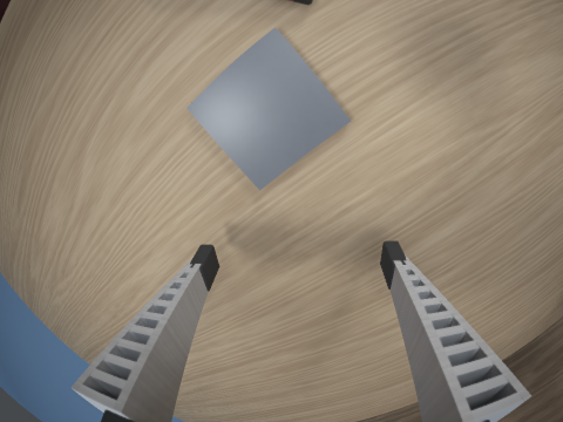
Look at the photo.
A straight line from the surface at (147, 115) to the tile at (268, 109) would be 3 inches long.
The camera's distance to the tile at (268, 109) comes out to 5 inches.
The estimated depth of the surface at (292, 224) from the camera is 6 inches.
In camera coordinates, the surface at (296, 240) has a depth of 6 inches.
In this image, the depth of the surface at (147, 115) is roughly 5 inches.
